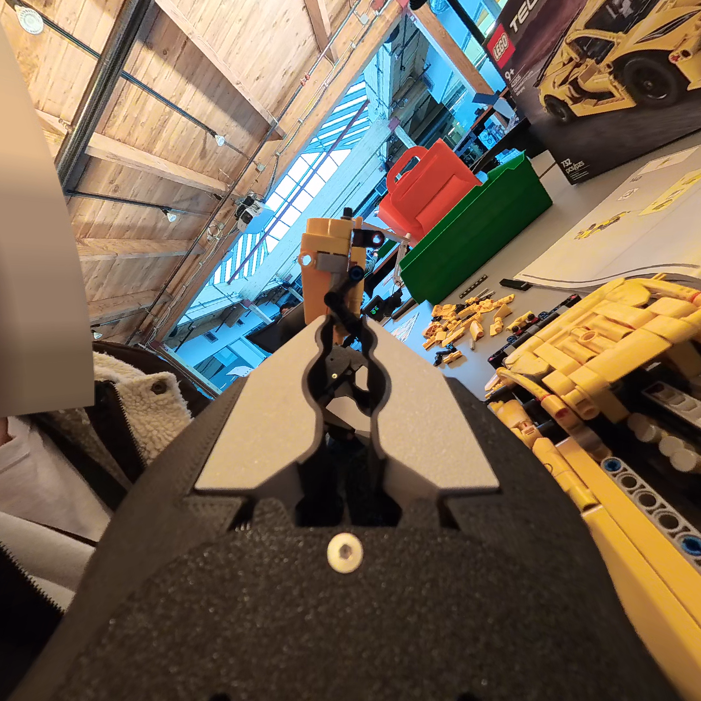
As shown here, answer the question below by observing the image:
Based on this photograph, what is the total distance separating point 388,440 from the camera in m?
0.074

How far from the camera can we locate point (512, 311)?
0.353m

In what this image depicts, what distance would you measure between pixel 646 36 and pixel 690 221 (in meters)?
0.253

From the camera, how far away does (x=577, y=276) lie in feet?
0.974

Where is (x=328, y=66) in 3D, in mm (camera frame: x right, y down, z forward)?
(-318, -4161, 4311)

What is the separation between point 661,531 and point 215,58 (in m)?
4.022

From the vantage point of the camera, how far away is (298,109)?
4462 mm

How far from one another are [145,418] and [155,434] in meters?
0.018

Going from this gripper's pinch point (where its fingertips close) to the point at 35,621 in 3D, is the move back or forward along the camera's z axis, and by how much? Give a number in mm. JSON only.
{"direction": "forward", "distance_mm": 30}

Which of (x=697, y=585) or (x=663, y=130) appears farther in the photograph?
(x=663, y=130)

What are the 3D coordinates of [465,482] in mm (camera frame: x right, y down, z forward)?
(25, 29, 64)

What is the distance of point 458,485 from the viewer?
6.4 cm

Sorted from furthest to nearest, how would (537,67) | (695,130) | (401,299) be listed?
(401,299) → (537,67) → (695,130)

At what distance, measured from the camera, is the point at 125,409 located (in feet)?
0.904

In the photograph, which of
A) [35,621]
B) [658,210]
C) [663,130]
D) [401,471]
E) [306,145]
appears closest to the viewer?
[401,471]

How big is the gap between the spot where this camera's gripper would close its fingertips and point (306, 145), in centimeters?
577.4

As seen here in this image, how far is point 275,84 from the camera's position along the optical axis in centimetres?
405.4

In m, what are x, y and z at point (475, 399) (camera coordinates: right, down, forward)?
(0.037, 0.015, 0.086)

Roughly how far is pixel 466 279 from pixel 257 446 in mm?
589

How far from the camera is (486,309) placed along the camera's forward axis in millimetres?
406

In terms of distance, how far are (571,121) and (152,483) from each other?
0.617m

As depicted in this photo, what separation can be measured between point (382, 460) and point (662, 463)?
132 mm

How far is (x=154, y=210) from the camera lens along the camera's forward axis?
157.76 inches

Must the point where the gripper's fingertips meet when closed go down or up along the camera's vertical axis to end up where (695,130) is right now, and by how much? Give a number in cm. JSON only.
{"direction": "up", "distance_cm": 22.6}

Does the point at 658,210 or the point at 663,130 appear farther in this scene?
the point at 663,130

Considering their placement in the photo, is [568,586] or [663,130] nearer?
[568,586]

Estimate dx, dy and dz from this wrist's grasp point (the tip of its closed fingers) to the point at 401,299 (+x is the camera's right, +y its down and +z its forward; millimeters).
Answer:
(162, -146, 784)
